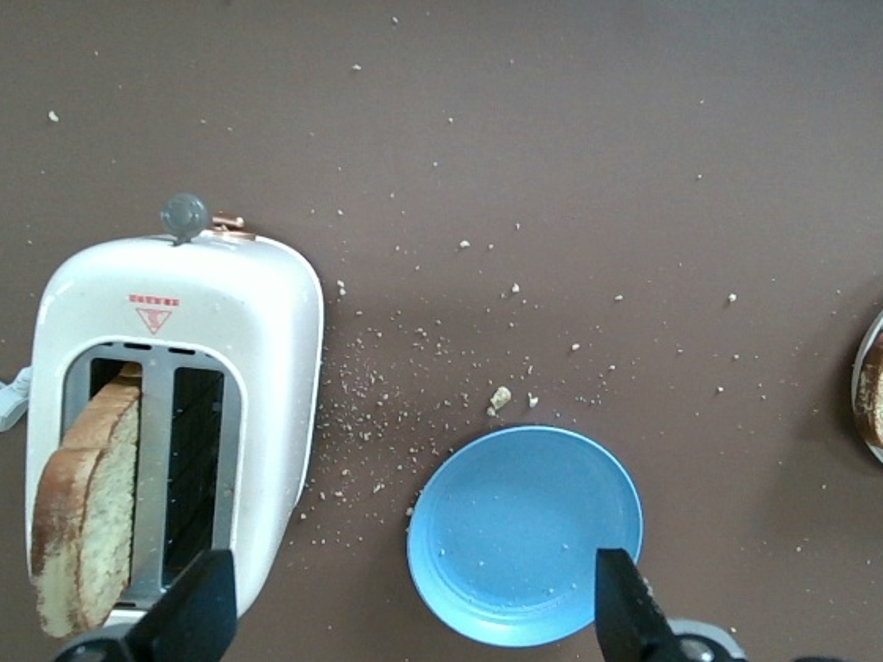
Query: The toaster never gets reached by a sideways scan starting at the image centre if the scan goes which way, left or right?
(A) right (B) left
Result: (A) right
Query: Could a small rightward step, from the camera's view, help line the gripper up with the toaster?
(A) no (B) yes
Result: (A) no
